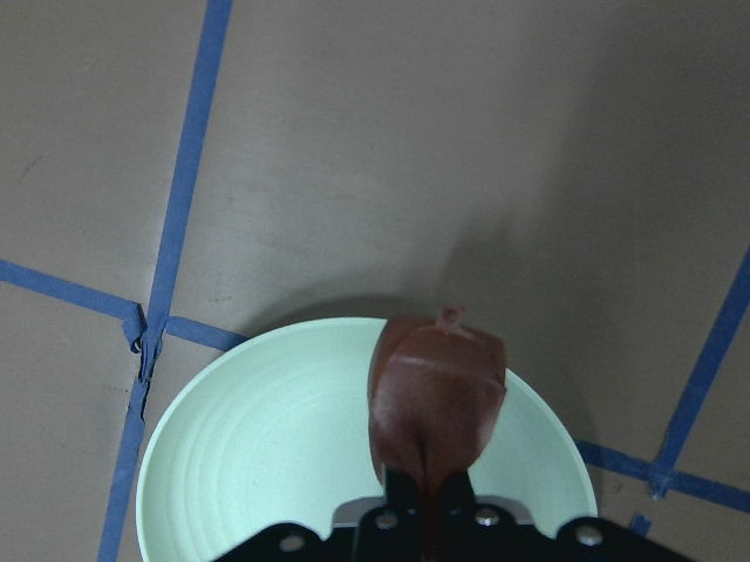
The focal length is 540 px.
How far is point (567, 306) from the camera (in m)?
0.232
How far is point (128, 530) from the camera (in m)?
0.272
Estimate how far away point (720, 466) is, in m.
0.241
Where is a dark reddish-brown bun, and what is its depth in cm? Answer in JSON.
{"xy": [435, 393], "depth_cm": 15.1}
